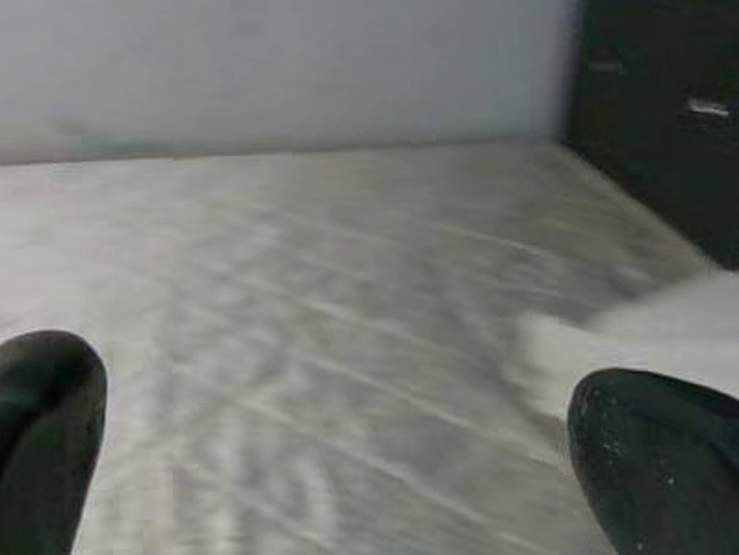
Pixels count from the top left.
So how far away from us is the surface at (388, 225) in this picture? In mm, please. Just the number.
1039

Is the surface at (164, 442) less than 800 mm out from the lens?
yes

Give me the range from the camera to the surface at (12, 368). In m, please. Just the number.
0.081

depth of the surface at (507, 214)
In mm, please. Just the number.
1075

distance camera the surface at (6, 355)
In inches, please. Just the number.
3.4

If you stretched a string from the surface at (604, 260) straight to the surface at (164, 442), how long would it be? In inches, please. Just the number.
23.2

